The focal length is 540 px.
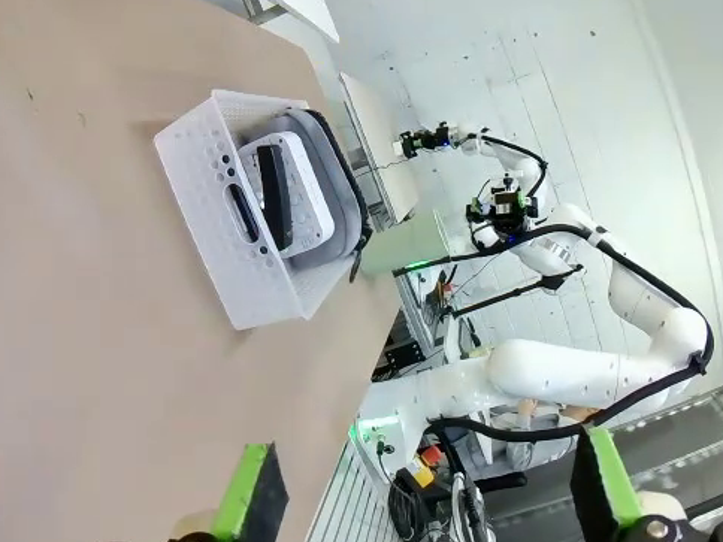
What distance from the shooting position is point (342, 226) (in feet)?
2.09

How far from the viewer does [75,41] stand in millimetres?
372

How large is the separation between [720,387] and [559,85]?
2653 mm

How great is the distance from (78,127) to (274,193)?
236 millimetres

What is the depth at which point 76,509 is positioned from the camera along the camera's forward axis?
0.25 m

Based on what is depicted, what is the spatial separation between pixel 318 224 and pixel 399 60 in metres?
3.13

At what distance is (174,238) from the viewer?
444 millimetres

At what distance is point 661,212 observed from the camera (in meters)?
3.26

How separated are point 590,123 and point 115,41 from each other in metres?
3.36

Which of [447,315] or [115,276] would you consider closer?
[115,276]

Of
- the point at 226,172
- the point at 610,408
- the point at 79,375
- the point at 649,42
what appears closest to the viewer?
the point at 79,375

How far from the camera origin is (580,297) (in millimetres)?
3599

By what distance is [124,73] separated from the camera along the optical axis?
1.424 ft

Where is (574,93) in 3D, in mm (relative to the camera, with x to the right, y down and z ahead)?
(1363, -1158, 3192)

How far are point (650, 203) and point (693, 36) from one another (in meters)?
1.22

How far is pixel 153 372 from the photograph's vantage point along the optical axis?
36.1cm

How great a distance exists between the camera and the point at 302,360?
60.3 cm

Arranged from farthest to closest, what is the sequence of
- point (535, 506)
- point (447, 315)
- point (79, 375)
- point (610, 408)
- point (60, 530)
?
point (535, 506) → point (447, 315) → point (610, 408) → point (79, 375) → point (60, 530)

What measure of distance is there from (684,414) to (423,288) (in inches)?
115.52

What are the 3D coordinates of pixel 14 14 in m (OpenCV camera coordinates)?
(-0.254, -0.187, 0.306)

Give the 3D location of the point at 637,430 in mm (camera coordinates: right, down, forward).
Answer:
(2173, 1262, 3777)

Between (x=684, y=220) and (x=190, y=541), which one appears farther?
(x=684, y=220)

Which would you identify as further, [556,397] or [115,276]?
[556,397]
